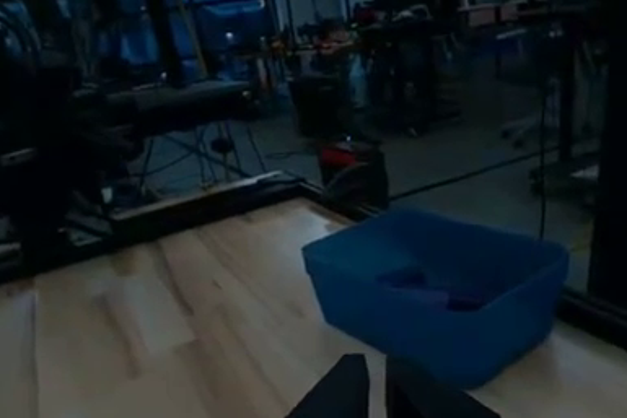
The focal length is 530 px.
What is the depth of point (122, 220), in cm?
76.7
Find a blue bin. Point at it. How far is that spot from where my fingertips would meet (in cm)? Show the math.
Where the fingertips would meet: at (377, 375), depth ≈ 10.9 cm
Blue bin: at (437, 285), depth ≈ 49.0 cm
Forward = object depth − fingertip depth = 49.0 − 10.9 = 38.1 cm
Right of the fingertips ≈ 9.2 cm
Down from the fingertips ≈ -1.9 cm
Distance = √(forward² + right² + down²) = √(38.1² + 9.2² + (-1.9)²) = 39.2 cm
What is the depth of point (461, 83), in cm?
498.2
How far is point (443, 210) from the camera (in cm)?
316.2
